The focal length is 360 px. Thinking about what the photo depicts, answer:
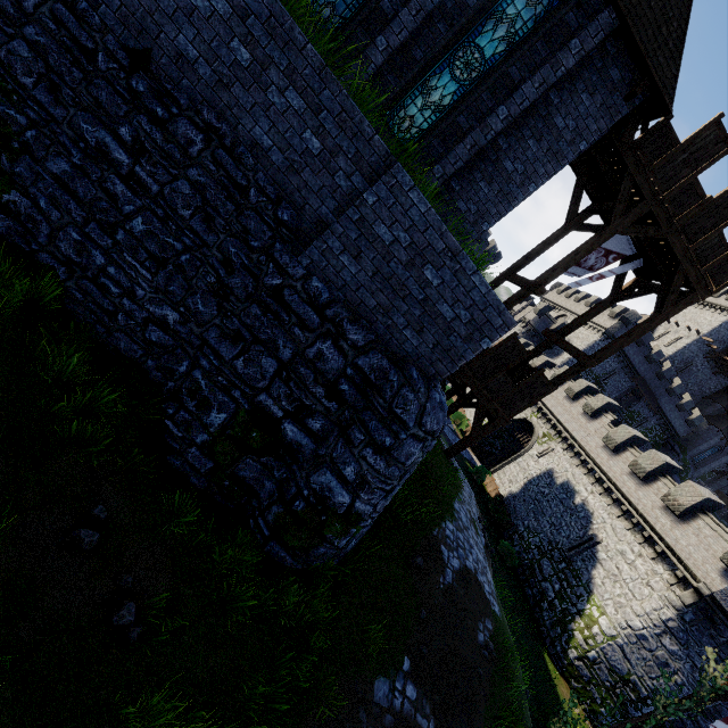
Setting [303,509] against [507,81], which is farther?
[507,81]

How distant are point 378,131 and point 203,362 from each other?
285 inches

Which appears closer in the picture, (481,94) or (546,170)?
(481,94)

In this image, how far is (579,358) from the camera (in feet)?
45.4

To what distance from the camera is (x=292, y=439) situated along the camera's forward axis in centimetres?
689

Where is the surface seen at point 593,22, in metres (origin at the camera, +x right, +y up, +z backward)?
(5.17, 7.70, -8.20)

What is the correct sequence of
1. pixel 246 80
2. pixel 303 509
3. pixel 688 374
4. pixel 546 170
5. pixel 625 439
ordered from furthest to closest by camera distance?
pixel 688 374
pixel 625 439
pixel 546 170
pixel 303 509
pixel 246 80

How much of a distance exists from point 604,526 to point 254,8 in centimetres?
2866

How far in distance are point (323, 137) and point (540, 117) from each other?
6852mm

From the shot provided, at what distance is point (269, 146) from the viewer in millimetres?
5734

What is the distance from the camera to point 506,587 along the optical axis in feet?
68.7

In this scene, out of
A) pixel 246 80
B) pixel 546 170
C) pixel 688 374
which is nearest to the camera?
pixel 246 80

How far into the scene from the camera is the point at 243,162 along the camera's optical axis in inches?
228

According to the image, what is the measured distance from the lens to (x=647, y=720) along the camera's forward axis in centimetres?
1181

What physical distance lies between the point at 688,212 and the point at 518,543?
2279 centimetres

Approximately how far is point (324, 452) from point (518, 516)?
85.5 feet

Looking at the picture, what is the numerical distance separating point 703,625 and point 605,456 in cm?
1044

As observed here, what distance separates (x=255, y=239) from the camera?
6082mm

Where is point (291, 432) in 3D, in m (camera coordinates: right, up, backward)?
(-1.36, -1.30, -6.86)

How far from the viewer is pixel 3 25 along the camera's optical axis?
203 inches

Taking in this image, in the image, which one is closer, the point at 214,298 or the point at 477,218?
the point at 214,298

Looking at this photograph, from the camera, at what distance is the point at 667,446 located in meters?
50.8

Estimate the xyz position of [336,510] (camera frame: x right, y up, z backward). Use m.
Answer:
(-0.53, -2.78, -6.91)
